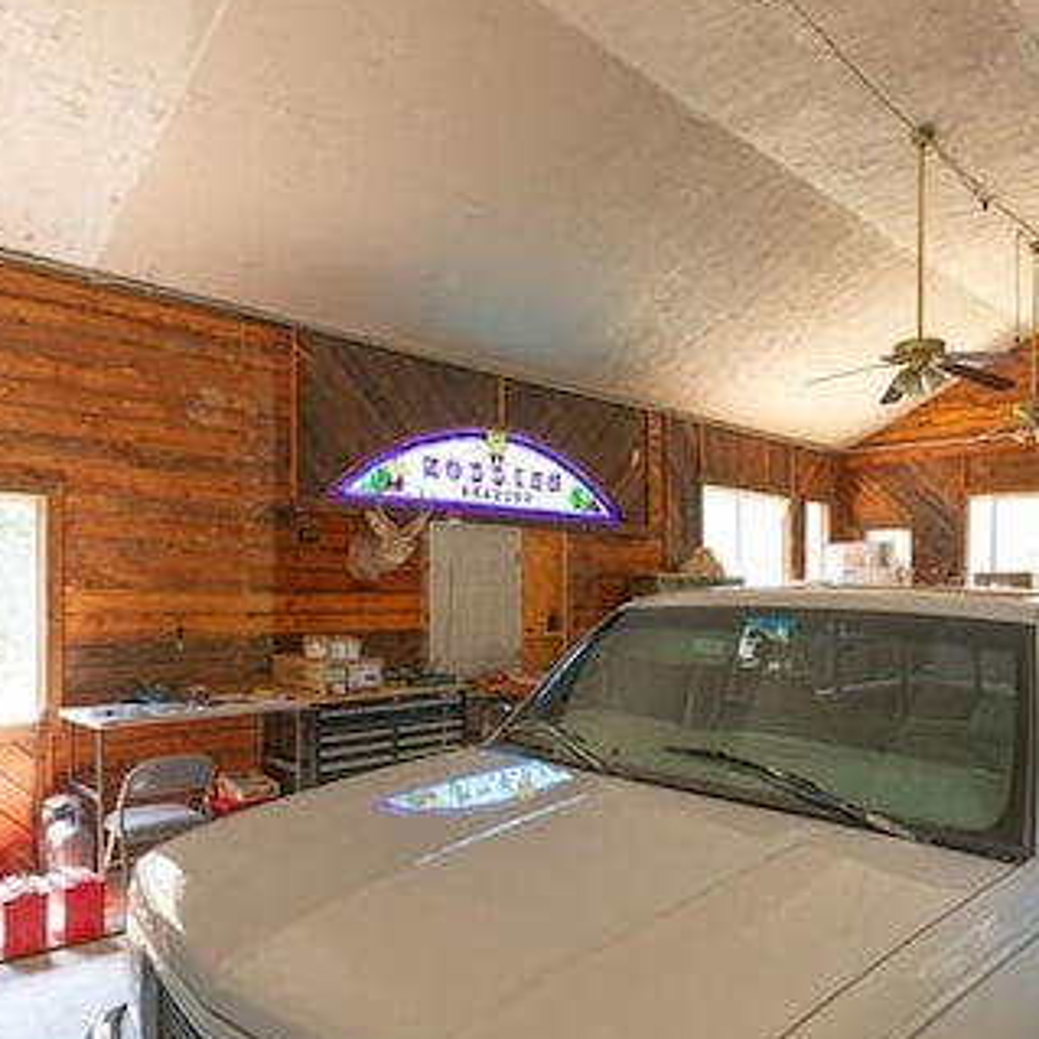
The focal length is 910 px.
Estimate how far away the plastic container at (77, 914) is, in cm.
402.7
